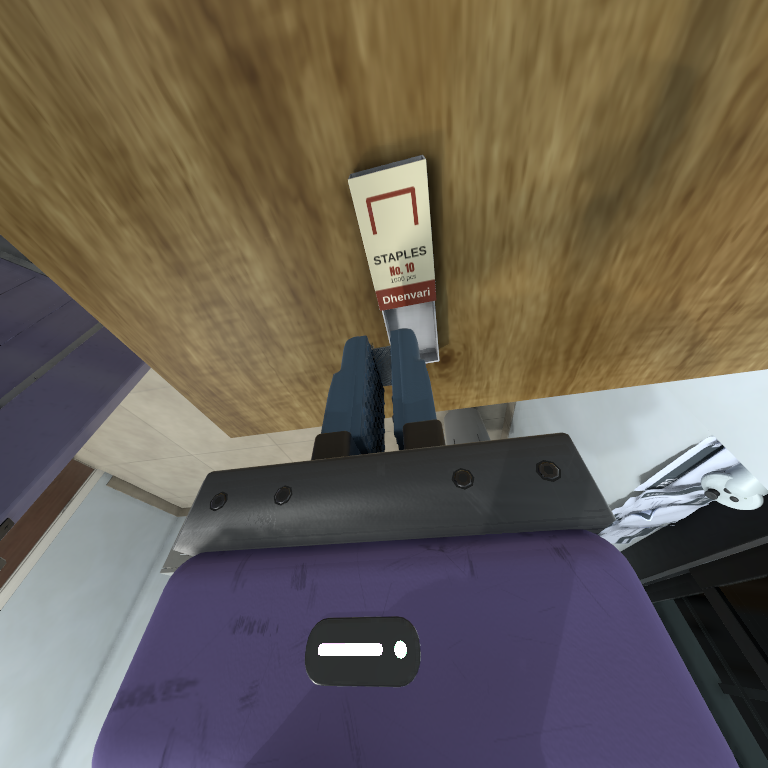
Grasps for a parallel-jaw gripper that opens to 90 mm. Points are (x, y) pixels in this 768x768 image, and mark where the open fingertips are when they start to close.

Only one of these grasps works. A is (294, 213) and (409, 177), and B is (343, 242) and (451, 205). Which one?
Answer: B

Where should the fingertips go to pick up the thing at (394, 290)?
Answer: [[345, 253], [454, 228]]

